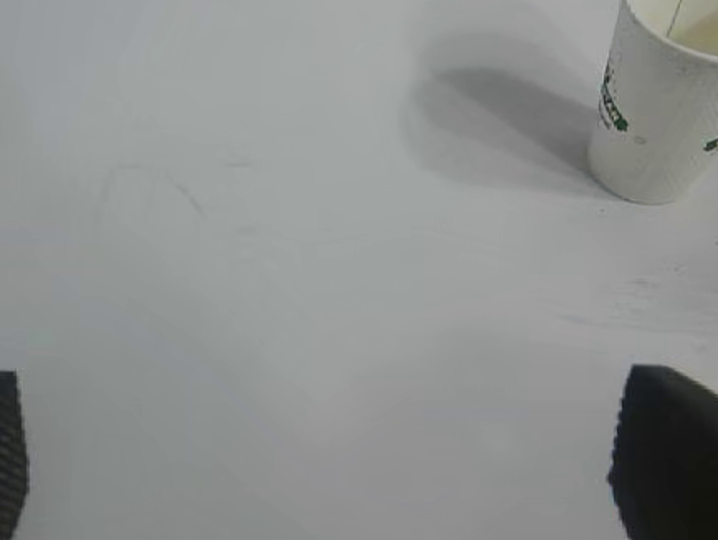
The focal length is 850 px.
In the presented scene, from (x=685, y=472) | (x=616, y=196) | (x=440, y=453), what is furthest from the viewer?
(x=616, y=196)

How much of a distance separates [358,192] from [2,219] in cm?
19.0

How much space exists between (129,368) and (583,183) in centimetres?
26.1

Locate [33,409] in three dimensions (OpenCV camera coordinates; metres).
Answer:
(-0.148, 0.064, 0.389)

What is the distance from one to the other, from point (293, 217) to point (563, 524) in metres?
0.199

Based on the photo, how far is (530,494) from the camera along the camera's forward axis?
0.377m

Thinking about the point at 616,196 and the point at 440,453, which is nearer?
the point at 440,453

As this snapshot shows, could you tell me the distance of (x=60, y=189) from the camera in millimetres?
458

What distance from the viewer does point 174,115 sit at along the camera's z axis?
1.610 feet

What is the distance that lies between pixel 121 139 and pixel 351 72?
0.144 metres

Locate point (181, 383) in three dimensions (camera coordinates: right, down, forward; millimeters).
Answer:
(-83, 53, 399)

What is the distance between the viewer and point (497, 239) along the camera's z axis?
0.451 metres

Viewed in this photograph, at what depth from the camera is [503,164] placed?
48.0cm

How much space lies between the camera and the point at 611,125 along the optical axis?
1.418ft

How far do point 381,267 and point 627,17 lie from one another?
0.166m

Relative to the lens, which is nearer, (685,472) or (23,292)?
(685,472)

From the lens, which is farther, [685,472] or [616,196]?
[616,196]

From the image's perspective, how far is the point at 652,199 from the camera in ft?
1.520

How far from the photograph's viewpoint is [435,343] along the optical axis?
0.416m

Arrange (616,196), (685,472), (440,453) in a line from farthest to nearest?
1. (616,196)
2. (440,453)
3. (685,472)

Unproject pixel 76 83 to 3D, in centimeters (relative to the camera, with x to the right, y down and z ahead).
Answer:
(-16.9, -11.2, 50.2)

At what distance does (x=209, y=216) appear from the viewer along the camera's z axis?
1.484 ft

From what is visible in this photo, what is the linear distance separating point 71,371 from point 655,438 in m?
0.336
